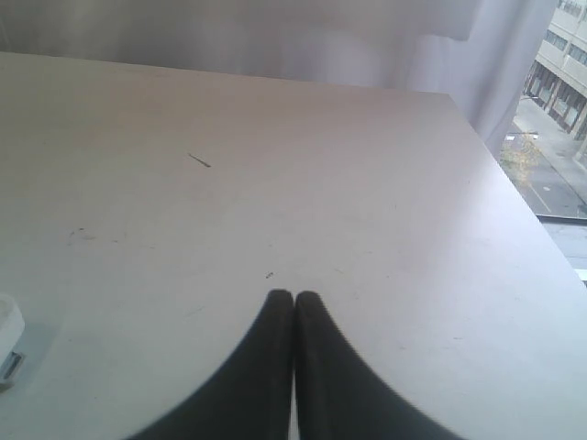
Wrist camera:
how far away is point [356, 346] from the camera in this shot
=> Looks like 27.1 cm.
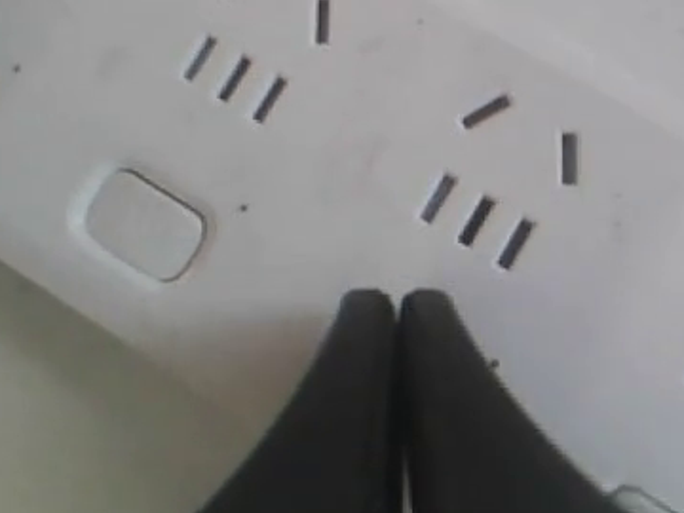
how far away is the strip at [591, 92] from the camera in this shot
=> Looks like 12.5 cm.
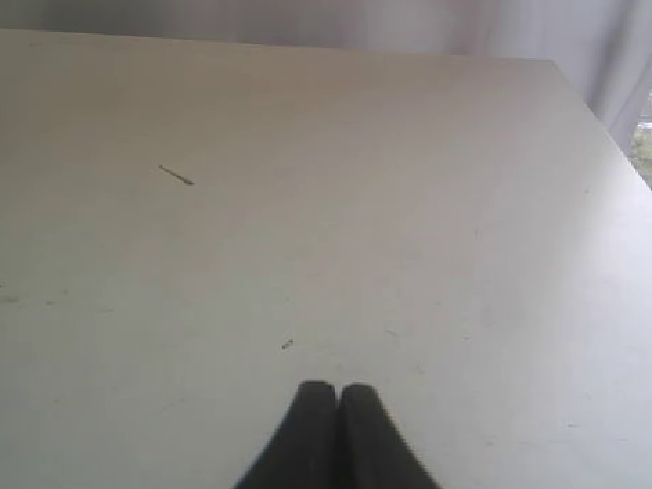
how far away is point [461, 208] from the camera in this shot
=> Looks like 41.8 cm.
